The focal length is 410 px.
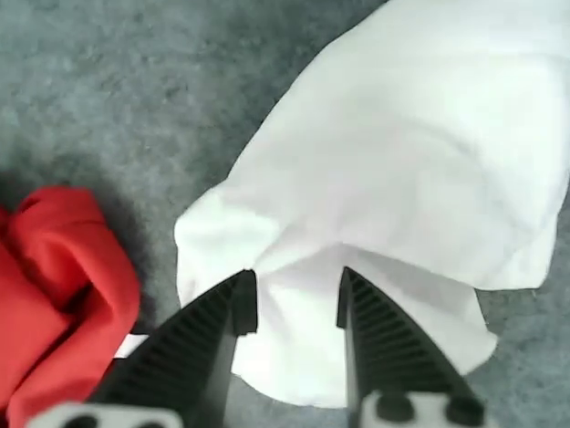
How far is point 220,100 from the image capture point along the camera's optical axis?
195mm

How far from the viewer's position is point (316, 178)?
7.40 inches

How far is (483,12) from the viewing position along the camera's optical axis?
17.1 centimetres

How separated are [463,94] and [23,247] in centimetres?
20.1

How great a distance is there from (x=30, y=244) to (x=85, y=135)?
58 mm

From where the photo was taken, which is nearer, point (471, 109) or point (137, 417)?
point (137, 417)

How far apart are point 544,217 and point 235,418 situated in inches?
7.74

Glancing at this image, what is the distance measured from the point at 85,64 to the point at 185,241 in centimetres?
9.4

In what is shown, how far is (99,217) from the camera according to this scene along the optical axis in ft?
0.641

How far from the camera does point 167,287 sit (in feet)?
0.731

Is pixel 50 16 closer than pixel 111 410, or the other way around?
pixel 111 410

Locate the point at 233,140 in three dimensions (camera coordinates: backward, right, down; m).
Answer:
(-0.200, -0.025, -0.035)

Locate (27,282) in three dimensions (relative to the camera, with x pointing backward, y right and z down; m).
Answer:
(-0.177, -0.110, 0.029)

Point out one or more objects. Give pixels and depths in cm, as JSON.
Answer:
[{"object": "white shirt", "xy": [403, 151], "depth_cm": 18.6}]

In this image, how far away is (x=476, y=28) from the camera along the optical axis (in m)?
0.173

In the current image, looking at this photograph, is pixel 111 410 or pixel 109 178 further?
pixel 109 178

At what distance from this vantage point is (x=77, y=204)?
0.610ft

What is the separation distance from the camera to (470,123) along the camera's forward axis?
183 mm
